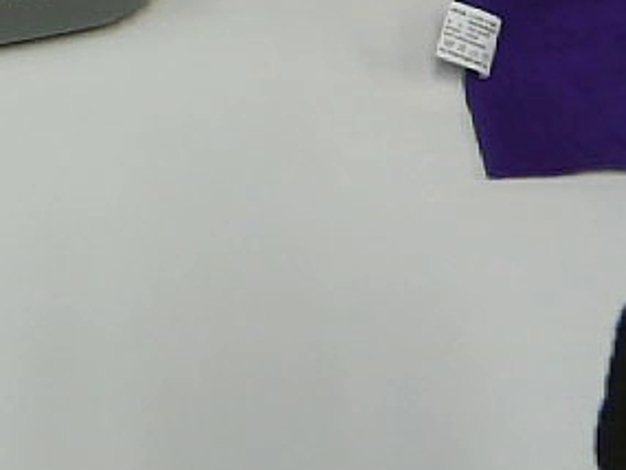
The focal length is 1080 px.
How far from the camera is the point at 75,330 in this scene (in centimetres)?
39.7

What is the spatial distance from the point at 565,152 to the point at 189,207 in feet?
0.512

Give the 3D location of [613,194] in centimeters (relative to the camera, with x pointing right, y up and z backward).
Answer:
(11.8, 1.7, -45.4)

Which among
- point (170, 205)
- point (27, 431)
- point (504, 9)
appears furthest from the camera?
point (504, 9)

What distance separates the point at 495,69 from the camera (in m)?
0.482

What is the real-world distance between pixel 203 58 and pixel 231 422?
170 mm

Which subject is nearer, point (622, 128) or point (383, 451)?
point (383, 451)

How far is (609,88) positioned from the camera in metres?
0.483

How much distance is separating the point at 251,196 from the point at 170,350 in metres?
0.075

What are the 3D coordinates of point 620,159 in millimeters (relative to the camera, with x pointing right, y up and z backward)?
(124, 32, -463)

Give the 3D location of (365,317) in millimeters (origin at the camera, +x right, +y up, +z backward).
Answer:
(19, -30, -412)

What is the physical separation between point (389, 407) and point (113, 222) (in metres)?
0.125

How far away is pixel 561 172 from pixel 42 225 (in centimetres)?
21.0

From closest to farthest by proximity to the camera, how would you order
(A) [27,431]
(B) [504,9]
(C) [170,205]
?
(A) [27,431], (C) [170,205], (B) [504,9]

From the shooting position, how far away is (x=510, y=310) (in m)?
0.420

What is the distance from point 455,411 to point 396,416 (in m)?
0.021

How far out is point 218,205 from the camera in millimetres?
433

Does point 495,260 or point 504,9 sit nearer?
point 495,260

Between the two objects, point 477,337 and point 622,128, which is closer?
point 477,337

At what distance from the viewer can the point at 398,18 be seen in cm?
49.9

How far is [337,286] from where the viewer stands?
0.418 metres

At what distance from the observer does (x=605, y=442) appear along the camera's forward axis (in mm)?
131

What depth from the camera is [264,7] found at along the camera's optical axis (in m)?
0.495
